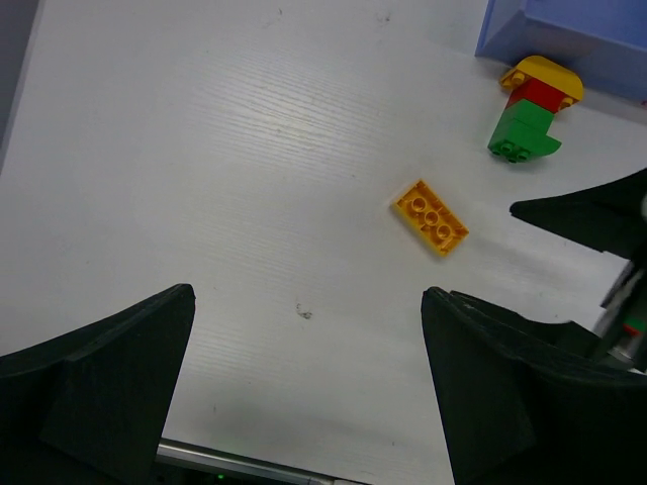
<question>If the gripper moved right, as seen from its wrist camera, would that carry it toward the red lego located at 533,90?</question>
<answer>yes</answer>
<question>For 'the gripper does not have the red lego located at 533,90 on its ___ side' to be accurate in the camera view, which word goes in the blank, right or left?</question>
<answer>left</answer>
